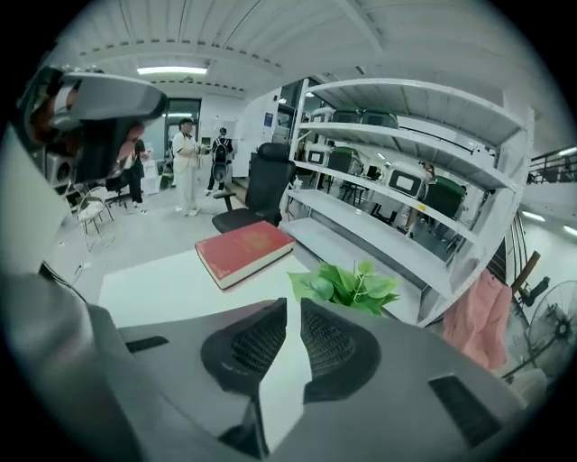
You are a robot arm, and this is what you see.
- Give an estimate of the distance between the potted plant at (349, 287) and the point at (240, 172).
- 4.577 m.
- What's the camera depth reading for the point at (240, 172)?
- 3.991 m.
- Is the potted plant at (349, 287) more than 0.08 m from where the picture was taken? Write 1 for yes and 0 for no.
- 1
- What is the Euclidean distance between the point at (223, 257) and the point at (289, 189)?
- 1.488 m.
